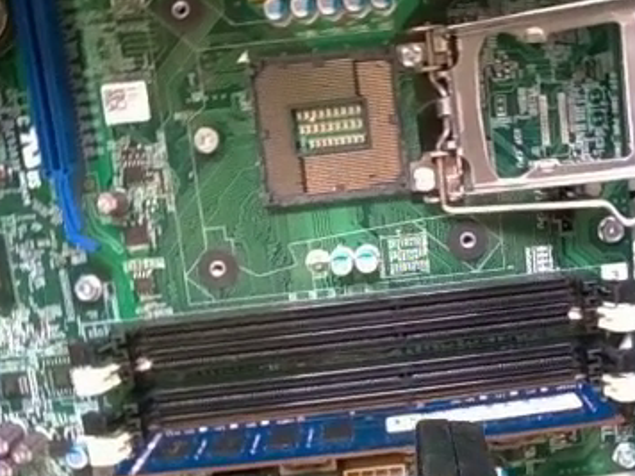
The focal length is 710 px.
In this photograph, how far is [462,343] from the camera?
20.9 cm

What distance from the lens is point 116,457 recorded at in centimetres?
20.6

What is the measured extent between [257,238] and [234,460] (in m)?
0.064

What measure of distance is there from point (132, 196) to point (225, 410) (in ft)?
0.227

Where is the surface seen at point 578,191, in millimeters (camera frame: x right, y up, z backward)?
(75, 13, -197)

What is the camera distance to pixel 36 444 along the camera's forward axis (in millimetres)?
223

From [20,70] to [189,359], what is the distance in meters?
0.096

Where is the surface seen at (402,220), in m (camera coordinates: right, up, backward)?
(0.025, 0.005, -0.209)

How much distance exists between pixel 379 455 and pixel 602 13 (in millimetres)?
140

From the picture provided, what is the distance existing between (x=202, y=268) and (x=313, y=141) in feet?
0.165

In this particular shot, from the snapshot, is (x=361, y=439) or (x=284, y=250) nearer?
(x=361, y=439)

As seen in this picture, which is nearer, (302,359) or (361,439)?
(361,439)

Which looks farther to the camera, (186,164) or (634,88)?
(186,164)

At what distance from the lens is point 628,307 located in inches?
7.45

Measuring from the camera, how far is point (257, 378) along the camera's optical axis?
0.213 meters

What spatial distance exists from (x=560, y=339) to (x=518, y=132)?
6.3 centimetres

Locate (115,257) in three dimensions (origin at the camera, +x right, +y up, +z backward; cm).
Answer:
(-6.0, -0.6, -21.8)

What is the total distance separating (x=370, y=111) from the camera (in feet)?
0.671

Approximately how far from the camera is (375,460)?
208 mm

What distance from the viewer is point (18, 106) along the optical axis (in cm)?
21.4

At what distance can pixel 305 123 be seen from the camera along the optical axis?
208mm
